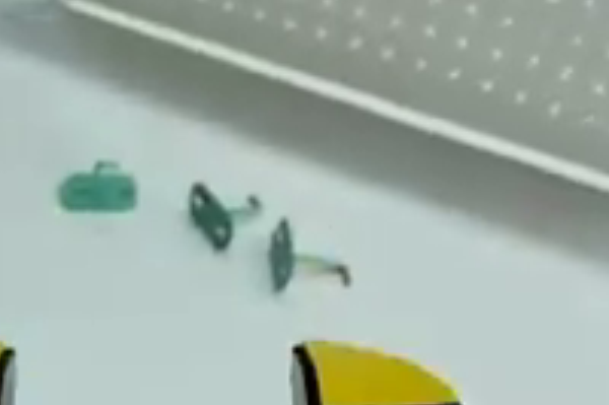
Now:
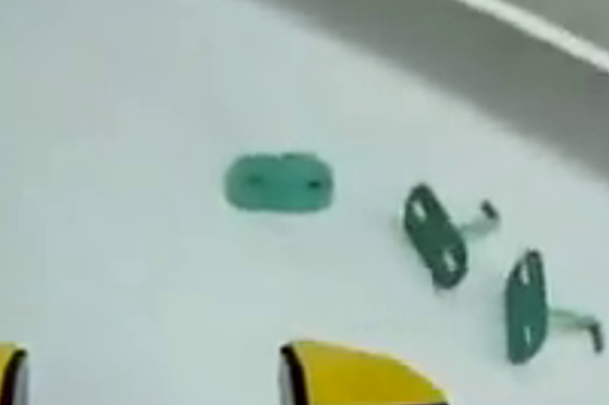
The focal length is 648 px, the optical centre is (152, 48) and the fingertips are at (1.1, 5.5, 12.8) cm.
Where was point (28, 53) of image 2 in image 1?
out of view
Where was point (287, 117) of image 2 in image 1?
[101, 148]
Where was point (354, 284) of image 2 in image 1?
[158, 259]
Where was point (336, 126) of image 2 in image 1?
[136, 151]
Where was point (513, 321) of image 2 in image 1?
[274, 269]
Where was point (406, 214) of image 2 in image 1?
[190, 206]
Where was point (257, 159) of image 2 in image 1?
[80, 177]
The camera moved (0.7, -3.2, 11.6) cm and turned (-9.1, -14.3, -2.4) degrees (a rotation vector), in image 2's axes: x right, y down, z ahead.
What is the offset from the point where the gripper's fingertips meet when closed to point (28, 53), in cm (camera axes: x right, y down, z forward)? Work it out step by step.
Match in image 1: out of view, so can't triangulate
Depth ~ 36.2 cm
Right of the camera = (x - centre x) * depth / focal length = (28 - 152) * 36.2 / 648 = -6.9 cm
Down from the camera = (y - centre y) * depth / focal length = (53 - 48) * 36.2 / 648 = 0.3 cm
Offset = (right, down, depth) - fingertips = (-6.9, 0.3, 36.2) - (1.1, 5.5, 12.8) = (-8.0, -5.2, 23.4) cm
Would the fingertips close on that exact spot? no
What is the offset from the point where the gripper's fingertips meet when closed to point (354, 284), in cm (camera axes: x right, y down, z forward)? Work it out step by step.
Match in image 1: (158, 259)
Lens distortion: too large to triangulate
Depth ~ 22.7 cm
Right of the camera ~ 7.7 cm
Down from the camera ~ 9.0 cm
Offset = (right, down, depth) - fingertips = (7.7, 9.0, 22.7) - (1.1, 5.5, 12.8) = (6.6, 3.5, 9.9) cm
Would the fingertips close on that exact spot? no
